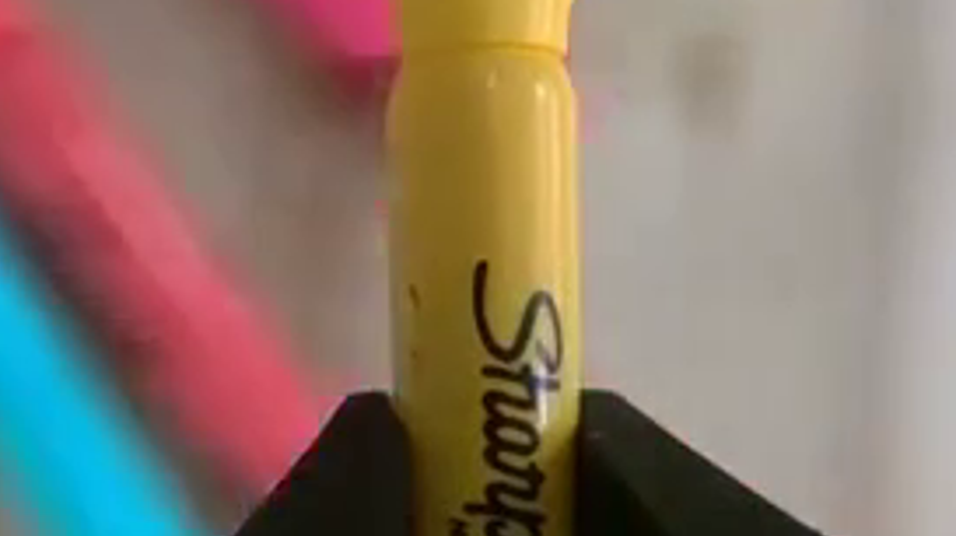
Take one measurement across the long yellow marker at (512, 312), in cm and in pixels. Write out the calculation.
Physical size ≈ 1.5 cm
Edges: (395, 314), (577, 312)
Size in the image = √((577 - 395)² + (314 - 312)²) = 182 px
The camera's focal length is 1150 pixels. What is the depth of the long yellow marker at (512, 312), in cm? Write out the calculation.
Distance = focal length · physical size / size in the image = 1150 · 1.5 / 182 = 9.5 cm
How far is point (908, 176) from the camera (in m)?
0.213
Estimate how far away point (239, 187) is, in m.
0.170
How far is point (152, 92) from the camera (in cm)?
16.4
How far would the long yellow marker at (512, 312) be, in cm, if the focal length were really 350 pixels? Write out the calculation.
Distance = focal length · physical size / size in the image = 350 · 1.5 / 182 = 2.9 cm
